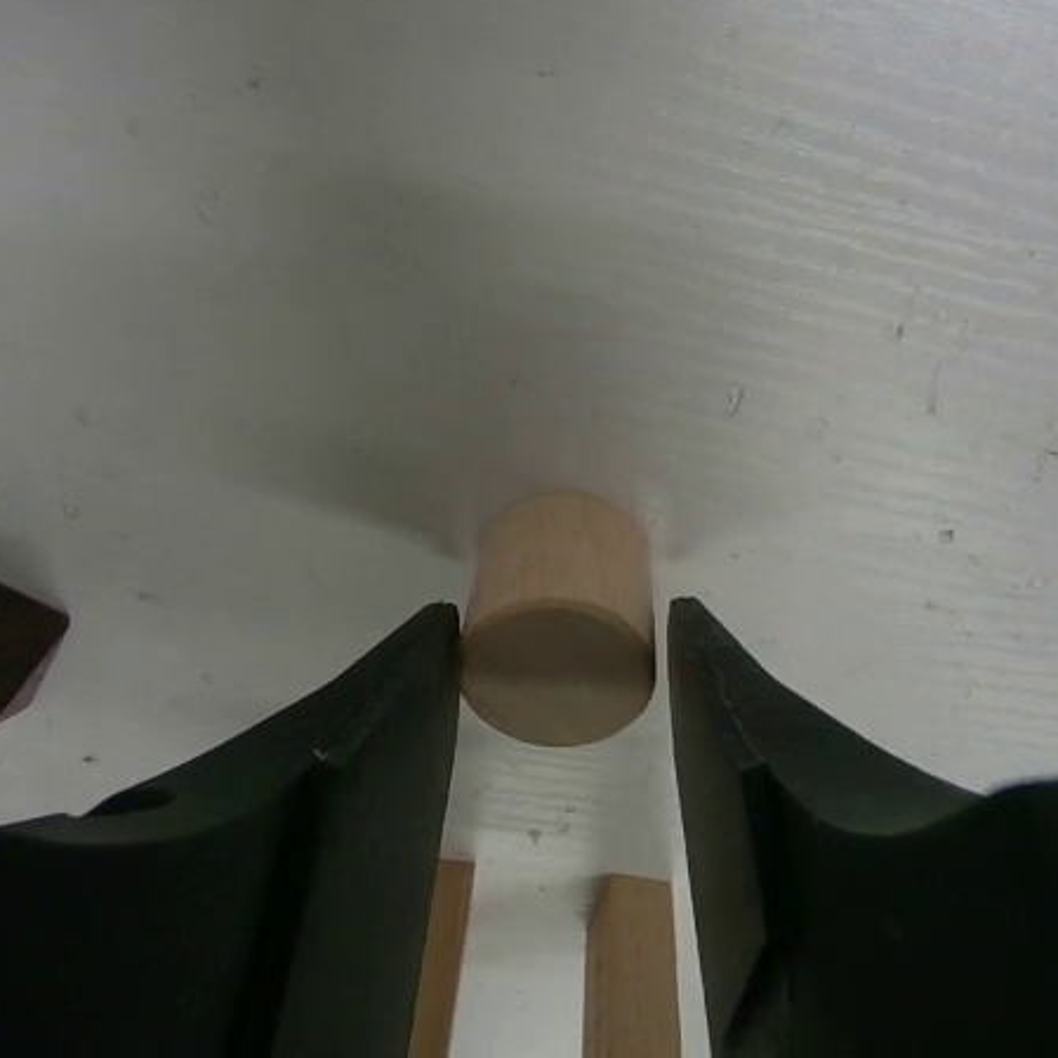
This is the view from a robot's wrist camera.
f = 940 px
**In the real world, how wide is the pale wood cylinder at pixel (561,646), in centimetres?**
2.8 cm.

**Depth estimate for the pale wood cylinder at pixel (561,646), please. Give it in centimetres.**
13.4 cm.

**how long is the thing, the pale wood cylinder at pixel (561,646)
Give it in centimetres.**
4.1 cm.

